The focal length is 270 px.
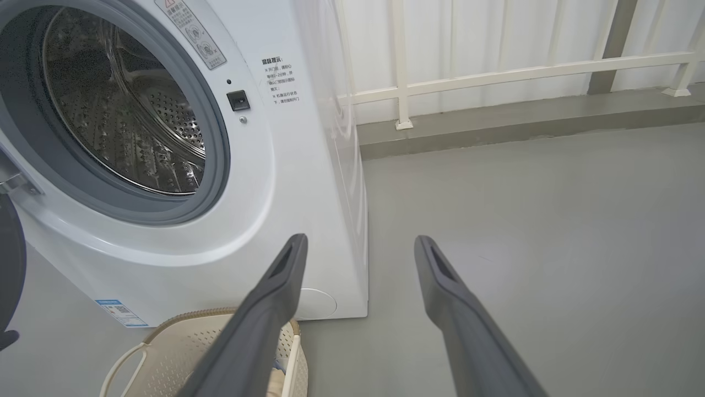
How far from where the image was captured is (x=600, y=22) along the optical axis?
3.246 feet

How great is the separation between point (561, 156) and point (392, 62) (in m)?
0.74

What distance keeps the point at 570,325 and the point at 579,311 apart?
42 millimetres

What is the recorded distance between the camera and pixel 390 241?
75.8 centimetres

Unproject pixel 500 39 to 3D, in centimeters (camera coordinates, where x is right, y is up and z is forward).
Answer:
(58.1, 70.7, 103.6)

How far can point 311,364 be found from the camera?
1.726ft

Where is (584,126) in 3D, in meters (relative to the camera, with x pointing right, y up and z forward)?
(0.908, 0.365, 1.026)

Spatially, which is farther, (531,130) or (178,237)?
(531,130)

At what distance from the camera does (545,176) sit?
0.87 meters

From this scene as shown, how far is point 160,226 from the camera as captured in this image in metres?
0.45

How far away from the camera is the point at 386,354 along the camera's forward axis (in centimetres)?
51.8

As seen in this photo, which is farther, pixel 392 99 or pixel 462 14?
pixel 392 99

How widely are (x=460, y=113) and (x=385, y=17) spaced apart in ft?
1.70

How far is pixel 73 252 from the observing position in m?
0.47

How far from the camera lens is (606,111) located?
1018mm

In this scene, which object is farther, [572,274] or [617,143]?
[617,143]

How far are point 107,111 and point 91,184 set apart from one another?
0.27 m
